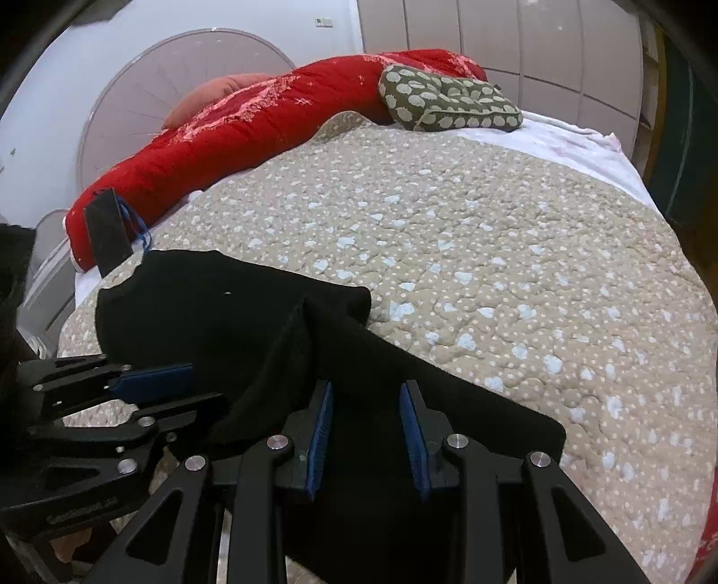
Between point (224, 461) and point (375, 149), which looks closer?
point (224, 461)

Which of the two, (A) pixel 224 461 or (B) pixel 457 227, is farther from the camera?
(B) pixel 457 227

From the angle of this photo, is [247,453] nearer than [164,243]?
Yes

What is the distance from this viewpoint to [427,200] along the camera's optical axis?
0.969 ft

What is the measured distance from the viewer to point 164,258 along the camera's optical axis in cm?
24.1

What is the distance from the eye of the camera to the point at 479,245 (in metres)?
0.238

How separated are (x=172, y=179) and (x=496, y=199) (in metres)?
0.527

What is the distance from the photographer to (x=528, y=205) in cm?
27.8

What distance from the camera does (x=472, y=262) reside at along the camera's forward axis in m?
0.223

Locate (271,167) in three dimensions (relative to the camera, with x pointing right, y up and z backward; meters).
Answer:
(-0.168, 0.283, -0.444)

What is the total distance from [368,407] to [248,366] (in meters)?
0.076

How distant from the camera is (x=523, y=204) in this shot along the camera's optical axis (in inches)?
11.01

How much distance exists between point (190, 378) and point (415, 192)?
30.5cm

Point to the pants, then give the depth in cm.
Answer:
(251, 314), 17.1 cm

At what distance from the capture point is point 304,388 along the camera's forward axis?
5.24 inches

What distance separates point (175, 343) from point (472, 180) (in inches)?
15.06

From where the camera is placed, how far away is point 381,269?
226 mm

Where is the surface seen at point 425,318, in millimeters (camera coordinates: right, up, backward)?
(45, 0, -189)

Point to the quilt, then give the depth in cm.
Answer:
(493,251), 23.0 cm
